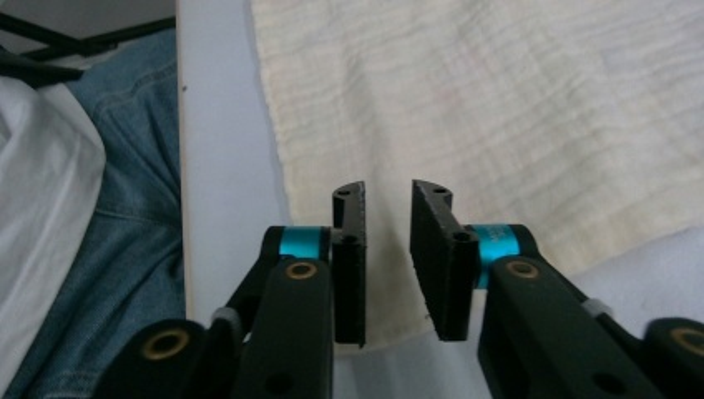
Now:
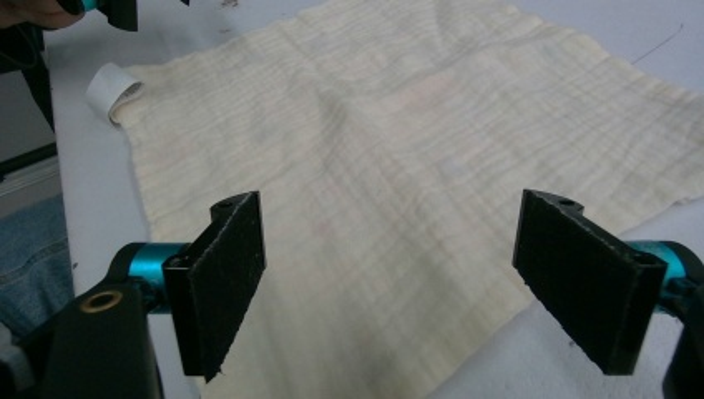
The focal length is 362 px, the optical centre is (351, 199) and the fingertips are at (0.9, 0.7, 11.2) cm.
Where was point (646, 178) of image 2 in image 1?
out of view
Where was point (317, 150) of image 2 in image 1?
[453, 16]
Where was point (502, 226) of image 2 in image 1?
[678, 135]
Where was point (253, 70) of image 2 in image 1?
out of view
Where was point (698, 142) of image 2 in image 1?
out of view
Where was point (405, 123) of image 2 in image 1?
[570, 3]
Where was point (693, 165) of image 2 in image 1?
out of view
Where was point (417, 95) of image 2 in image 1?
out of view
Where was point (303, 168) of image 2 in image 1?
[433, 32]
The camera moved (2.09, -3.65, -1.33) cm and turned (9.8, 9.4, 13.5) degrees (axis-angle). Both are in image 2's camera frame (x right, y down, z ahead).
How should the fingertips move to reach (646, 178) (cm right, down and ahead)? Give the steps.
In image 1: out of view, so can't triangulate
Depth by eye ≈ 17.0 cm
Right of the camera = (x - centre x) × depth / focal length = (646 - 351) × 17.0 / 362 = 13.9 cm
Down from the camera = (y - centre y) × depth / focal length = (178 - 199) × 17.0 / 362 = -1.0 cm
Offset = (right, down, depth) - fingertips = (13.9, -1.0, 17.0) - (0.9, 0.7, 11.2) = (13.0, -1.7, 5.8) cm
Between the fingers? no
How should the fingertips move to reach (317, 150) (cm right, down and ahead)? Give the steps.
In image 1: (453, 16)
Lens distortion: small
Corrected for the turn = (453, 16) rotated by (-9.8, -9.4, -13.5) degrees = (353, 81)
Disparity in y = 81 - 150 = -69 px
Pixels from centre = 81 - 199 = -118 px
Depth = (focal length × move down - pixels from centre × move ahead) / disparity = (362 × (-3.65) - (-118) × (-1.33)) / (-69) = (-1321.3 - 156.94) / (-69) = -1478.24 / (-69) = 21.4 cm
Right of the camera = (x - centre x) × depth / focal length = (317 - 351) × 21.4 / 362 = -2.0 cm
Down from the camera = (y - centre y) × depth / focal length = (150 - 199) × 21.4 / 362 = -2.9 cm
Offset = (right, down, depth) - fingertips = (-2.0, -2.9, 21.4) - (0.9, 0.7, 11.2) = (-2.9, -3.6, 10.2) cm
Between the fingers? no
